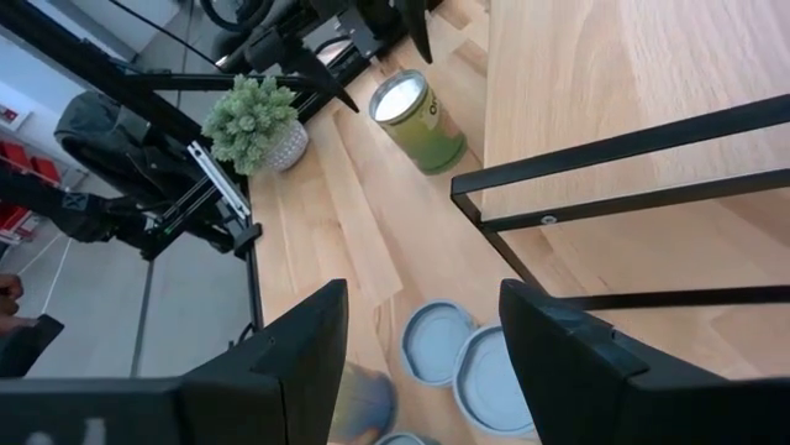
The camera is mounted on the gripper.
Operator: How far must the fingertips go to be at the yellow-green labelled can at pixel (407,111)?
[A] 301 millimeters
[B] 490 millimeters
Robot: [A]
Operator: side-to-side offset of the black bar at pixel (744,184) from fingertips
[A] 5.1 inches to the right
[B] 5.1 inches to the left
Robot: [A]
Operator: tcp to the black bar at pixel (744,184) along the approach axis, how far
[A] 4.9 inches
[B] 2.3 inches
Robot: [B]
